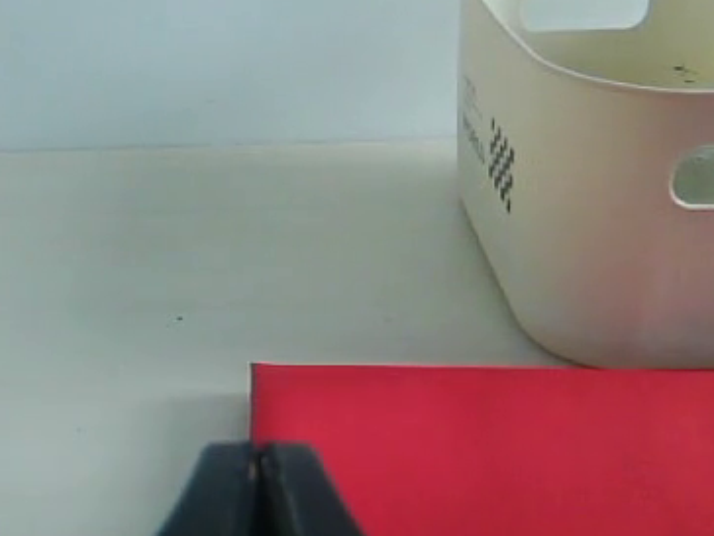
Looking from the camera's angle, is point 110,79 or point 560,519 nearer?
point 560,519

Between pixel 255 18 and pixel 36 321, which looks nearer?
pixel 36 321

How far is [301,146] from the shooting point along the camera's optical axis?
702mm

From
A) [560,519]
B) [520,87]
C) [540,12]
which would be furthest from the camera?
[540,12]

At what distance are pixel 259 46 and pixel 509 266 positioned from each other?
0.27 m

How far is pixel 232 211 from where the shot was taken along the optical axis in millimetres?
607

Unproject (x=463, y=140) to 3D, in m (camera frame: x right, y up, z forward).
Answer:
(0.063, 0.077, 0.588)

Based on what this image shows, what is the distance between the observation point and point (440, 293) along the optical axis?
1.730 ft

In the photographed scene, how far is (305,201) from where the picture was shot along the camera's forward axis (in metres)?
0.62

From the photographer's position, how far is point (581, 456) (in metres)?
0.40

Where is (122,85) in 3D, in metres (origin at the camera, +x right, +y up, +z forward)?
(-0.166, 0.130, 0.671)

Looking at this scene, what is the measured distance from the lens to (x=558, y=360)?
0.47 metres

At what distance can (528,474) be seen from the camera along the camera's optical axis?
38.8 cm

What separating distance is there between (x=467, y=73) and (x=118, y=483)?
0.31 m

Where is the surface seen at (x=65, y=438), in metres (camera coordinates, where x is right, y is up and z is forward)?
(-0.128, -0.075, 0.415)

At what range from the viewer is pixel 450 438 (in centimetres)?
40.2

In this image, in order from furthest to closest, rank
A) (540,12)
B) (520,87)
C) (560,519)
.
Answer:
(540,12)
(520,87)
(560,519)

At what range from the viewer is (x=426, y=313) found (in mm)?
512

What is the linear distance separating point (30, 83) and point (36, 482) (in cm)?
36.0

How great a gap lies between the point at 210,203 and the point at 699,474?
1.116 feet

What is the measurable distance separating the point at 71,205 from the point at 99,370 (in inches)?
7.32

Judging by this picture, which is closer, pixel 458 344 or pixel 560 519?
pixel 560 519

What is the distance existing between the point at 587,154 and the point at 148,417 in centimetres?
22.3
